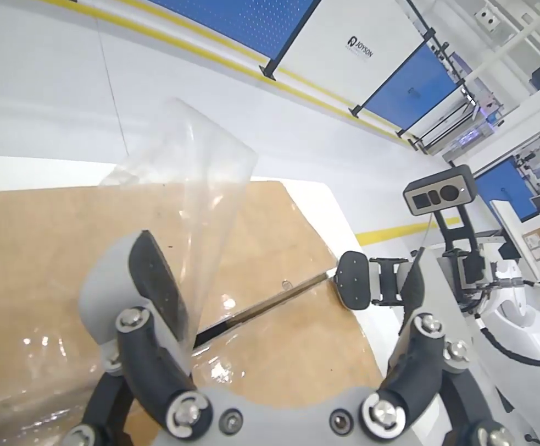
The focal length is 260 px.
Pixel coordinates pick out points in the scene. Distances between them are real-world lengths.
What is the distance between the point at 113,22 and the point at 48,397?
2.08 m

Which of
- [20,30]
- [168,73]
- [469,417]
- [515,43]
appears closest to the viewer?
[469,417]

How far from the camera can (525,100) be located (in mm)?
4230

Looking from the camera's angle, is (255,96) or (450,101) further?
(450,101)

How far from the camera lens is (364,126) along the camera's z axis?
3449 millimetres

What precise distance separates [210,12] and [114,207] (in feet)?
7.24

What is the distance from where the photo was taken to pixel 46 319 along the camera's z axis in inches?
4.81

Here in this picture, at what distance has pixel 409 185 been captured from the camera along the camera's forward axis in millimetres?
286

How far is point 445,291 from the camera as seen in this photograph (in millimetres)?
90

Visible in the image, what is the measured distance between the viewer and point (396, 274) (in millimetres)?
260

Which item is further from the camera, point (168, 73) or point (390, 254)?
point (390, 254)

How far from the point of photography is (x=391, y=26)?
92.64 inches

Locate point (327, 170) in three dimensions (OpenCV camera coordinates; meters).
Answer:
(0.483, -0.439, 2.193)

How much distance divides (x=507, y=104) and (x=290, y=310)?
21.562ft

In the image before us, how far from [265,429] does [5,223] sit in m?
0.17

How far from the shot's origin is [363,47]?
97.97 inches

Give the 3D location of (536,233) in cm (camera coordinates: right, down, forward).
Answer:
(210.9, 7.5, 185.2)

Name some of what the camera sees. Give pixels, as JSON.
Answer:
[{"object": "clear tape strip", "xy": [194, 166]}]
